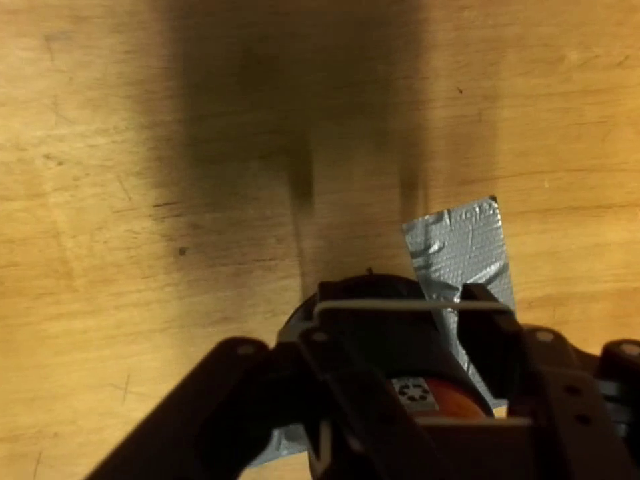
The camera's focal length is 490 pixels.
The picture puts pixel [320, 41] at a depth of 20.5 cm.
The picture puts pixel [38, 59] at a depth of 19.7 cm.
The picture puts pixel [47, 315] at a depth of 23.4 cm.
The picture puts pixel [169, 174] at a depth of 21.8 cm.
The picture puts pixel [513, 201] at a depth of 24.0 cm.
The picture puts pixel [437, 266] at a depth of 24.6 cm.
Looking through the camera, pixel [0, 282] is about 22.7 cm away.
